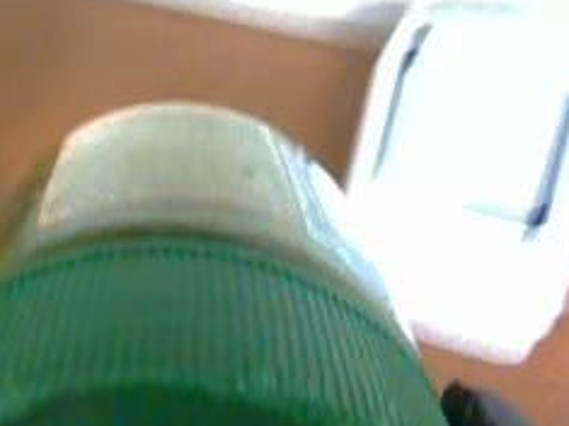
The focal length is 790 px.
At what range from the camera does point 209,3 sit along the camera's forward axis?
1.580ft

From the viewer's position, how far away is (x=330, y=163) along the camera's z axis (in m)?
0.430

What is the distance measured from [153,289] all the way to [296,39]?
39.9 cm

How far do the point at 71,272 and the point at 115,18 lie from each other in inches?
17.57

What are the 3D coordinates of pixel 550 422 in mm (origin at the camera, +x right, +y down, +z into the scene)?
(111, 89, 369)

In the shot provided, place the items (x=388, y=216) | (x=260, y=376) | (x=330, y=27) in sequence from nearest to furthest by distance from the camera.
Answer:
(x=260, y=376) < (x=388, y=216) < (x=330, y=27)

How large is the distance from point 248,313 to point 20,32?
0.489 meters

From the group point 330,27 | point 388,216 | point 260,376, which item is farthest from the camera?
point 330,27

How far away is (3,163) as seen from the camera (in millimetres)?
481

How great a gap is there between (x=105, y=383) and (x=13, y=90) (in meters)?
0.473

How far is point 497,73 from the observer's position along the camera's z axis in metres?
0.338

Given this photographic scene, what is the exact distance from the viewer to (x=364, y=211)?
349 millimetres

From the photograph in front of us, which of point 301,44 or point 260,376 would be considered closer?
point 260,376

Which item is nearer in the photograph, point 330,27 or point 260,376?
point 260,376

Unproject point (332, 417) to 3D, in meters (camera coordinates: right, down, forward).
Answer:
(0.004, 0.017, 0.069)

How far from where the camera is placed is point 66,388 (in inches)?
2.55

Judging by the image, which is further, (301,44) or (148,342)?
(301,44)

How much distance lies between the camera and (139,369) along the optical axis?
66 mm

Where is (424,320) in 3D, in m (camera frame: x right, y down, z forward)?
(0.063, 0.049, 0.389)

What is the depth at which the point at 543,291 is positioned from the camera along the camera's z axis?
1.115 feet

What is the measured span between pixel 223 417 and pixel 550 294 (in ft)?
0.970

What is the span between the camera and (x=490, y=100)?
0.338 m
